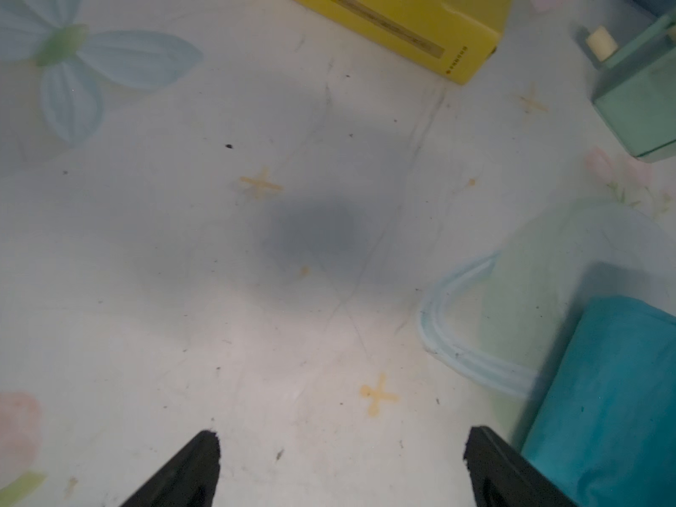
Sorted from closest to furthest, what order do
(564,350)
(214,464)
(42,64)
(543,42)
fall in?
(214,464)
(42,64)
(564,350)
(543,42)

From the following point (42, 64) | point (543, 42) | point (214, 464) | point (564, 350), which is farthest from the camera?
point (543, 42)

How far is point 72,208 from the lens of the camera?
156mm

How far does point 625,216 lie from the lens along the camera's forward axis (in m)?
0.208

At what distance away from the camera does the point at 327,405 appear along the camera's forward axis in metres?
0.163

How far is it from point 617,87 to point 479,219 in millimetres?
130

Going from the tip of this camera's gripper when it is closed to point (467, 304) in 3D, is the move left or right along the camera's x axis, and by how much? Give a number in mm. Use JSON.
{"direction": "right", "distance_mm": 82}

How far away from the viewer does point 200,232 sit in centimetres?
16.3

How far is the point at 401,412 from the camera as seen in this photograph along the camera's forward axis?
0.169m

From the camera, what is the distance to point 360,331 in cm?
17.0

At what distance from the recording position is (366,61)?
18.8cm

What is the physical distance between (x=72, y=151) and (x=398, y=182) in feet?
0.601

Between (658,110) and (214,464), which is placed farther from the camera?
(658,110)

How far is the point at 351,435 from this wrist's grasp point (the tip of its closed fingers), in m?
0.084

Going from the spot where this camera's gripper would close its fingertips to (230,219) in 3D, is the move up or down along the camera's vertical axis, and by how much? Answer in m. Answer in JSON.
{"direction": "up", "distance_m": 0.072}

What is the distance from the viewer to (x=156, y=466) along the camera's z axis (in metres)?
0.147

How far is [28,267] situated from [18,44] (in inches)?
4.42

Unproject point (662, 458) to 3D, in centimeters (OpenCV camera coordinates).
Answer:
(19.3, 11.4, 15.8)

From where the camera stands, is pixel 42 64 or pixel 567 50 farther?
pixel 567 50

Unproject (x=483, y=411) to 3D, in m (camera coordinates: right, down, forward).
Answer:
(0.094, 0.096, 0.176)

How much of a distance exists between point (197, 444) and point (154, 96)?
173 millimetres

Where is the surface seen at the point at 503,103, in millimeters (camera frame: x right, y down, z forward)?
(118, -100, 203)

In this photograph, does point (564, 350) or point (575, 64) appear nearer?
point (564, 350)

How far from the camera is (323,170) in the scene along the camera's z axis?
0.178 meters

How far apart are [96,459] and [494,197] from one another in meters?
0.271

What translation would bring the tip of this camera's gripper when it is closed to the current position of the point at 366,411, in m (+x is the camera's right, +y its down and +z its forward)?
(0.014, 0.034, 0.073)

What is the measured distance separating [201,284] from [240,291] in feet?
0.070
